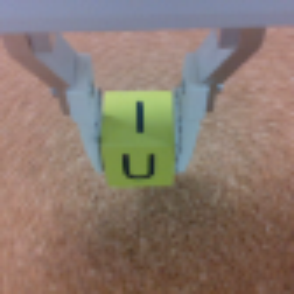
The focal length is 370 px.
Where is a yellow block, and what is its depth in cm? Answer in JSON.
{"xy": [138, 134], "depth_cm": 17.0}
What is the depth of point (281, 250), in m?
0.204
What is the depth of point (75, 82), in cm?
14.4
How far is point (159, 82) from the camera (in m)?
0.287
